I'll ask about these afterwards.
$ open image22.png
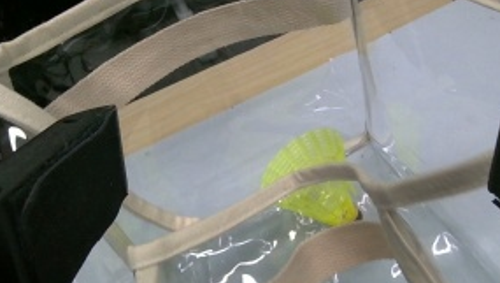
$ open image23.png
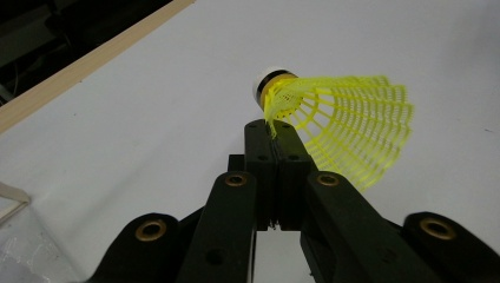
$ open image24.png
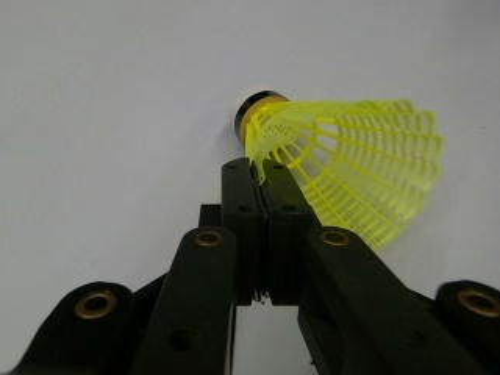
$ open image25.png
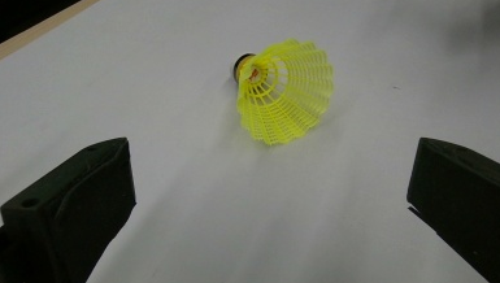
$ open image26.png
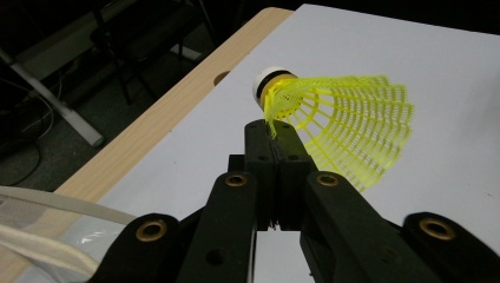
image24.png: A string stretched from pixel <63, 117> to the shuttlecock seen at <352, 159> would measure 151 millimetres.
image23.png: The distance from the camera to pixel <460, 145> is 178 millimetres.
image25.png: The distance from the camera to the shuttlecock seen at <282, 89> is 207 millimetres.
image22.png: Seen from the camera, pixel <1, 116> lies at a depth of 157 millimetres.
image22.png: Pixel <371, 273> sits 253 millimetres from the camera.
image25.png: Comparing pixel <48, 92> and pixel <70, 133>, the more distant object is pixel <48, 92>.
